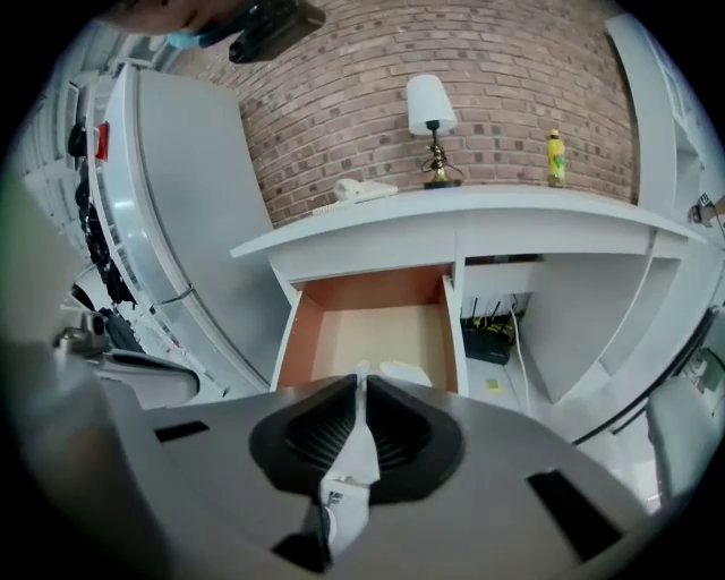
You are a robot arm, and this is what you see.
Q1. Quick one: depth of the white desk at (477,222)?
A1. approximately 18.1 cm

Q2. How far is it from the spot at (408,351) over to the white desk at (477,222)?
A2. approximately 25.4 cm

Q3. What depth would a depth sensor at the camera report for the spot at (408,351)?
A3. approximately 32.0 cm

